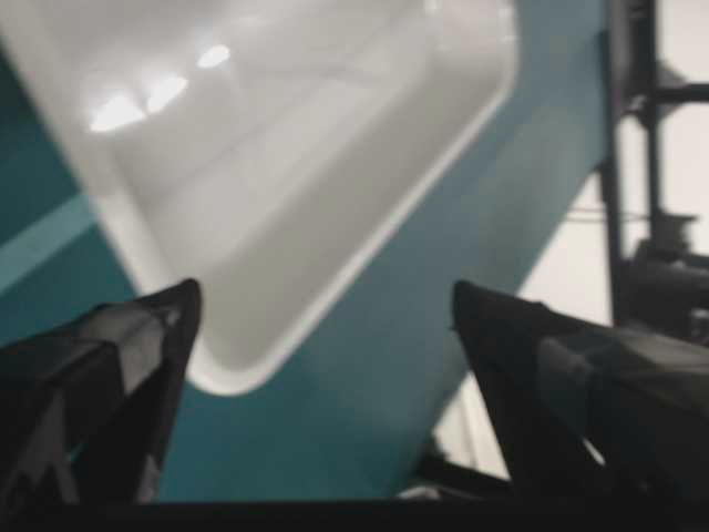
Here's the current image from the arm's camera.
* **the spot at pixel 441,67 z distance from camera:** 396 millimetres.
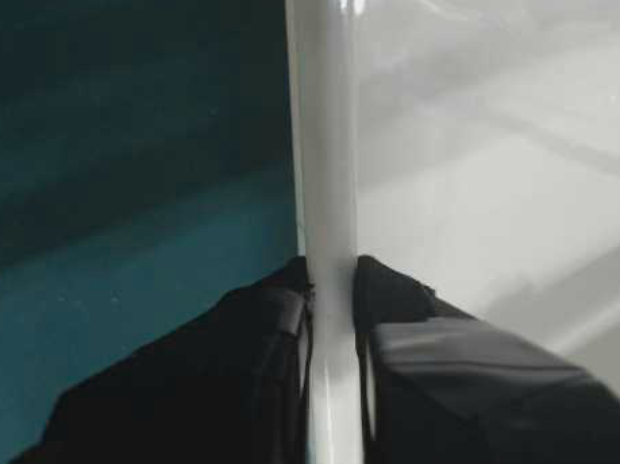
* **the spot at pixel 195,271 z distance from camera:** 183 millimetres.
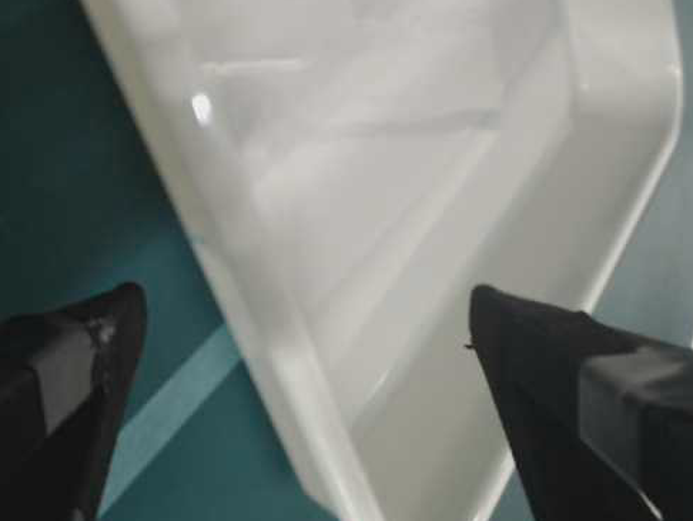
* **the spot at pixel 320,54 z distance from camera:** 243 millimetres.
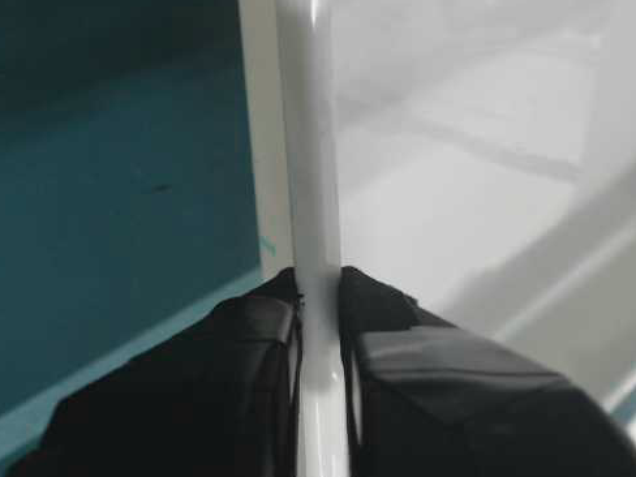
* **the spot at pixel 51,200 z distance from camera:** 222 millimetres.
